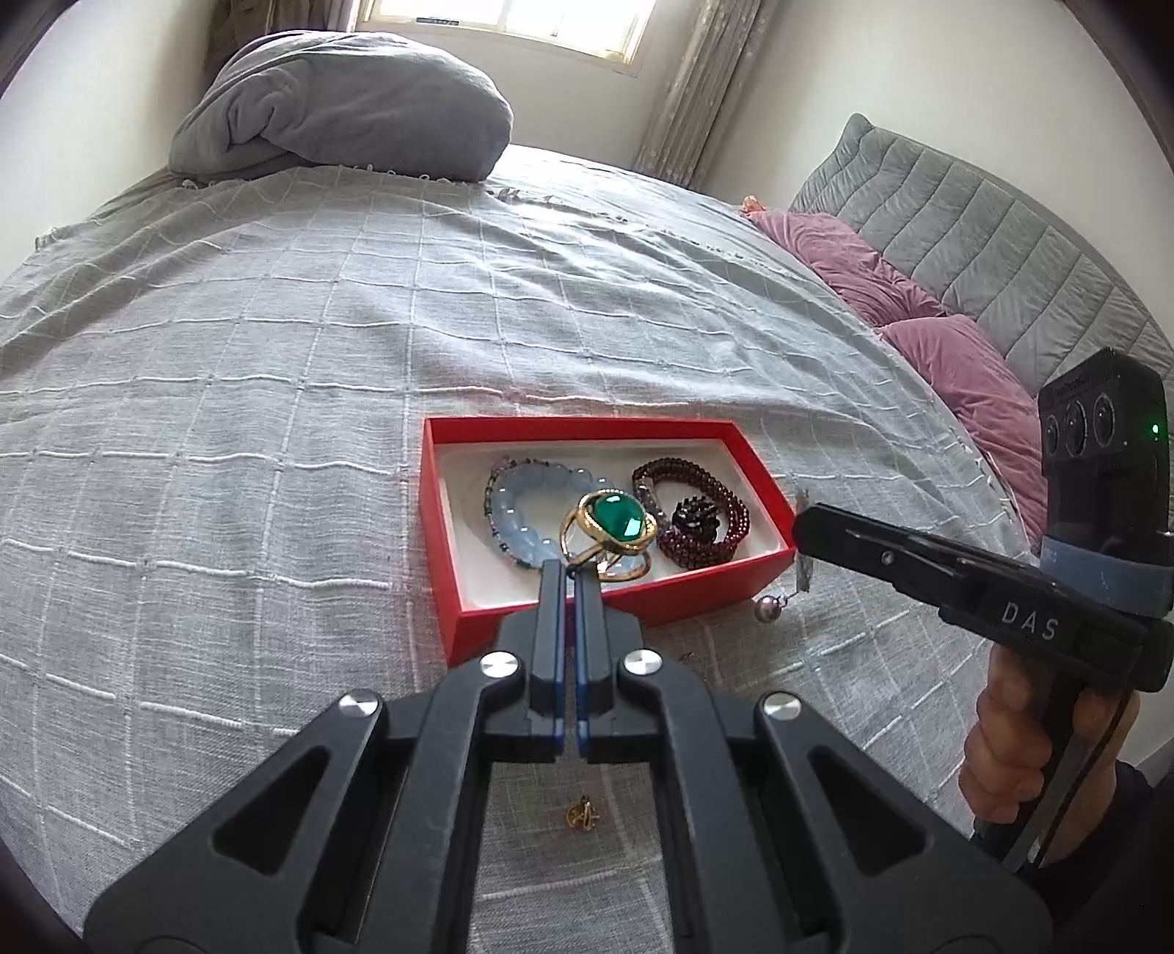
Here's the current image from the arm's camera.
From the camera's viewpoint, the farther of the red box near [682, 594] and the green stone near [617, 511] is the red box.
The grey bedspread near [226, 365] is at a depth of 24 centimetres.
